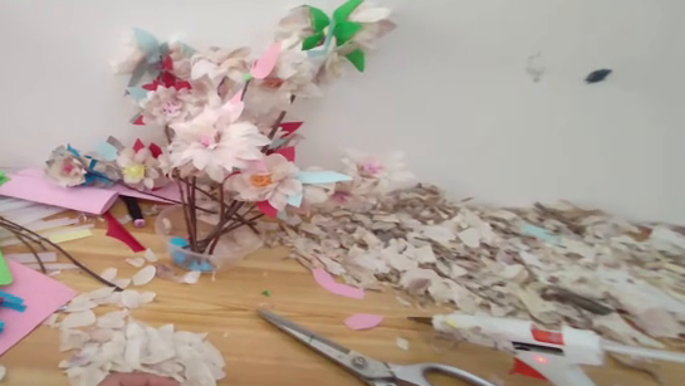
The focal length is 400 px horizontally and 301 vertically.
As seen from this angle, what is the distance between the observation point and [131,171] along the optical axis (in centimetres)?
45.0

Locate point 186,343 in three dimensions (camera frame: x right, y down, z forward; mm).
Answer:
(-124, 169, 316)

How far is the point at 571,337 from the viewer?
1.212 feet

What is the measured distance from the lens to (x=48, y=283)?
31.1 centimetres

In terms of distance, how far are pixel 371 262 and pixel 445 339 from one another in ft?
0.38

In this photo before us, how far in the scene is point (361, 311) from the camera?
436 millimetres

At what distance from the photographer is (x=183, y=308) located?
0.35 metres

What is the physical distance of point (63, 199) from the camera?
0.41m

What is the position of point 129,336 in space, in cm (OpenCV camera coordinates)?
(-16.9, 16.2, 29.9)

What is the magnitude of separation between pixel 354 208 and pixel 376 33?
30.3 centimetres

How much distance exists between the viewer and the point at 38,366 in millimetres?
246

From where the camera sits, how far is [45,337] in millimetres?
268

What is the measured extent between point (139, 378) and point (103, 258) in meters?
0.21

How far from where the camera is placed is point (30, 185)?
0.40m

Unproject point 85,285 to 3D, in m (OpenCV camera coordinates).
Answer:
(-0.234, 0.121, 0.327)

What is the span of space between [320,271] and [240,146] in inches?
8.74
